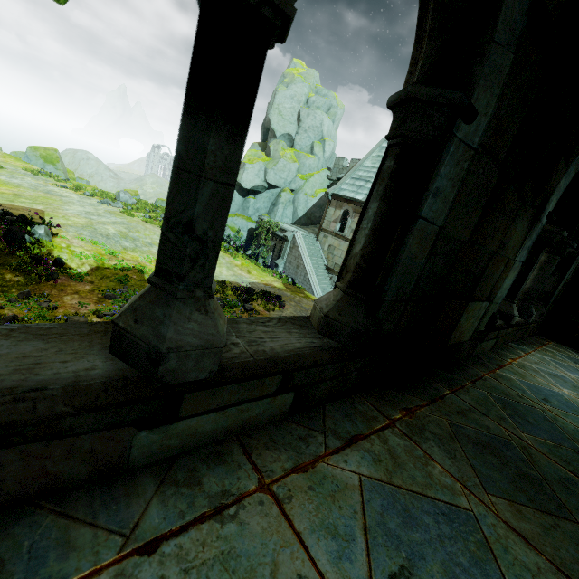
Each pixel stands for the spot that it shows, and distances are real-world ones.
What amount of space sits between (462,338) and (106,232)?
19.6 meters

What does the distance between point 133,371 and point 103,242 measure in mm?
18133

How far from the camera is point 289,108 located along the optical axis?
30.6 m

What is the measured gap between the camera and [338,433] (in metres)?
1.42

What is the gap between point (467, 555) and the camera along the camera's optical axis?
103 cm

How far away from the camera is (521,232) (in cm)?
240

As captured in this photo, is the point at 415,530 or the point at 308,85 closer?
the point at 415,530

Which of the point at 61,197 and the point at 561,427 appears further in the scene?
the point at 61,197

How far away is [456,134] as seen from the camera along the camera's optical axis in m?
1.26

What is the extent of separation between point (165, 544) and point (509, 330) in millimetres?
4453

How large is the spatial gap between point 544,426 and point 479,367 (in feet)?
2.59

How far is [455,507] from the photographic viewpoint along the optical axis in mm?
1217

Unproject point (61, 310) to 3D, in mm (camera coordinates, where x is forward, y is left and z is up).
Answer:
(10516, 8297, -772)

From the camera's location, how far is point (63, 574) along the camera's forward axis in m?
0.69

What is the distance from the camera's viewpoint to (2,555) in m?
0.69

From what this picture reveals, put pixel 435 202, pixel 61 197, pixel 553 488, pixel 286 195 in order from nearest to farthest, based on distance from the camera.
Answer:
pixel 435 202 → pixel 553 488 → pixel 61 197 → pixel 286 195

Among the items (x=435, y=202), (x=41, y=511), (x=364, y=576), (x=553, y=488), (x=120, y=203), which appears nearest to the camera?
(x=41, y=511)

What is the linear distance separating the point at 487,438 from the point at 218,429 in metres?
1.65

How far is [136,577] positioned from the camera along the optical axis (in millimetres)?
724

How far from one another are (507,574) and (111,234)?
20.4 meters

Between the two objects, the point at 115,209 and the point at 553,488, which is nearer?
the point at 553,488

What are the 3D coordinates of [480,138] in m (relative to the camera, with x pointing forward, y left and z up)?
(1.40, -0.92, 0.73)

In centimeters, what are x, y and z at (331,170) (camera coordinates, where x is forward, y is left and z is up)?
(3098, -450, 1273)
